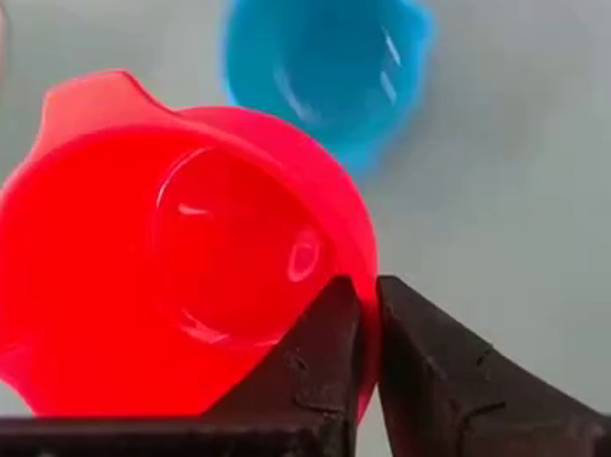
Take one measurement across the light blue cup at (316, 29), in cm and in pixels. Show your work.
True span: about 8.3 cm
Endpoints: (226, 26), (433, 33)
Apparent span = sqrt((433 - 226)^2 + (33 - 26)^2) = 207 px
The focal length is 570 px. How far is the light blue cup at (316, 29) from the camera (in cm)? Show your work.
Distance = focal length * true span / apparent span = 570 * 8.3 / 207 = 22.9 cm
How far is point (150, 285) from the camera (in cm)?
14.0
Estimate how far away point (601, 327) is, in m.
0.232
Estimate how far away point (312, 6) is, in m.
0.230
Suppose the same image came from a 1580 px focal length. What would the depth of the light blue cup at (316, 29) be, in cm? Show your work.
Distance = focal length * true span / apparent span = 1580 * 8.3 / 207 = 63.4 cm
